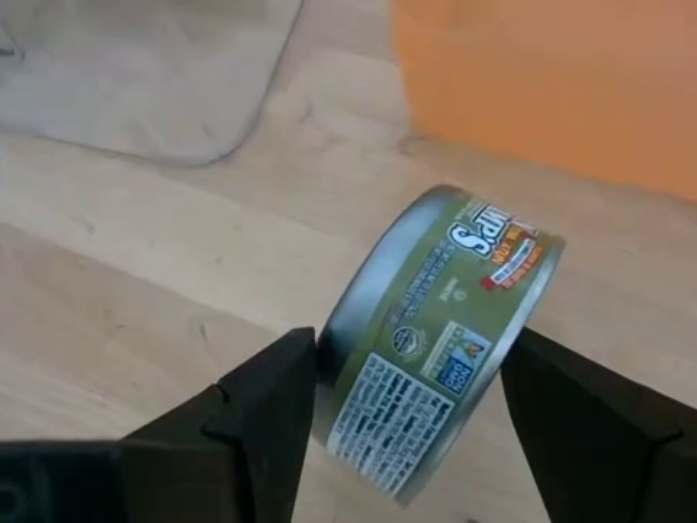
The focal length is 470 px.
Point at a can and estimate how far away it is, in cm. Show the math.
Location: (447, 285)
Edges: (342, 459), (496, 208)
Span in the image = sqrt((496 - 342)^2 + (459 - 208)^2) = 294 px
Actual span ≈ 6.8 cm
Depth = focal length * actual span / span in the image = 470 * 6.8 / 294 = 10.9 cm
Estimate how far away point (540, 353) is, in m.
0.088
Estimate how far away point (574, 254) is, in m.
0.190
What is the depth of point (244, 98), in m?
0.231
